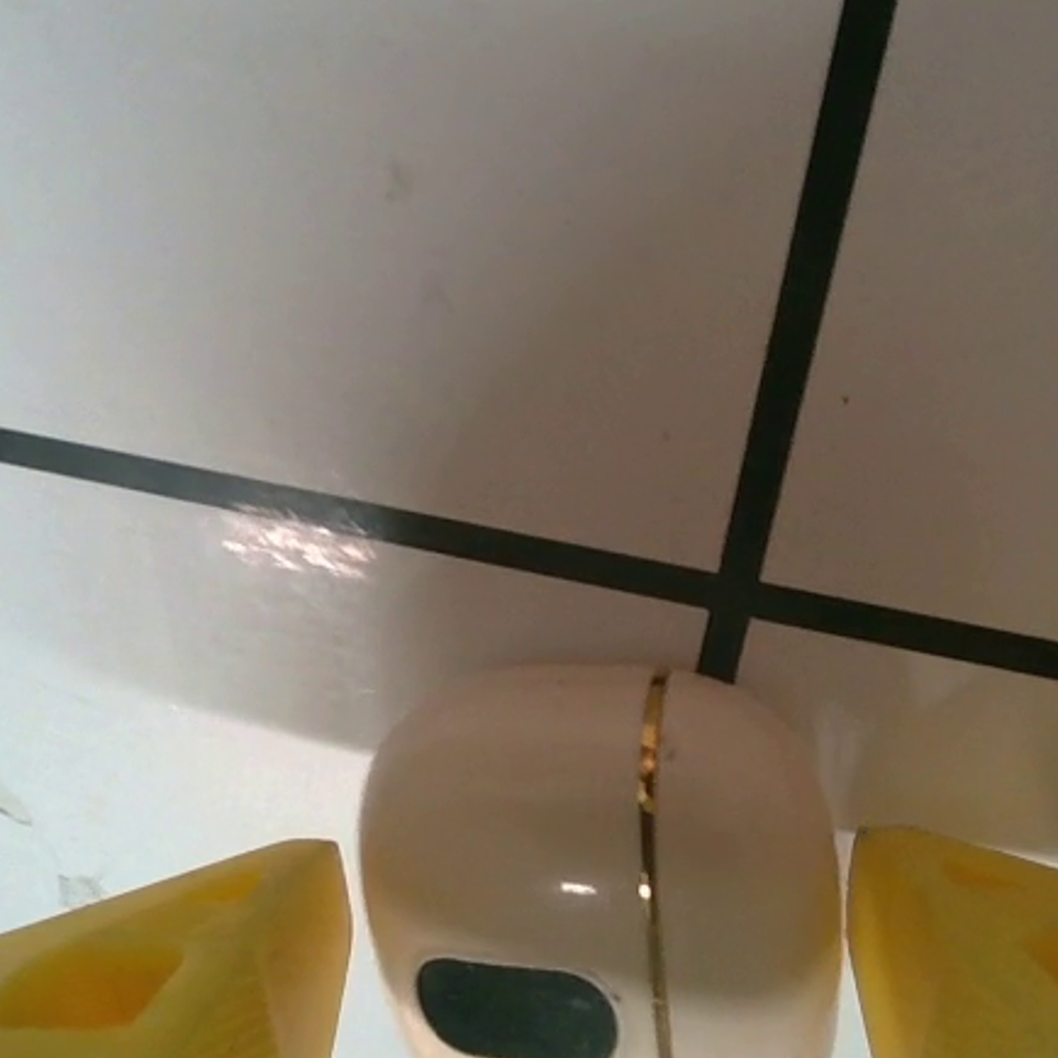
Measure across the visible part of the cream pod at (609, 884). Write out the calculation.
Real size ~ 4.3 cm
Opposite edges: (364, 884), (839, 884)
Apparent size = 839 - 364 = 475 px
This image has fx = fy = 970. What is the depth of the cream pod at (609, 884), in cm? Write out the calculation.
Depth = focal length * real size / apparent size = 970 * 4.3 / 475 = 8.8 cm
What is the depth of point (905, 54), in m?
0.071
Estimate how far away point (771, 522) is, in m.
0.088
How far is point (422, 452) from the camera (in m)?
0.092
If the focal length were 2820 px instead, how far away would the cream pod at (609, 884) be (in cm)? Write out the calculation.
Depth = focal length * real size / apparent size = 2820 * 4.3 / 475 = 25.5 cm
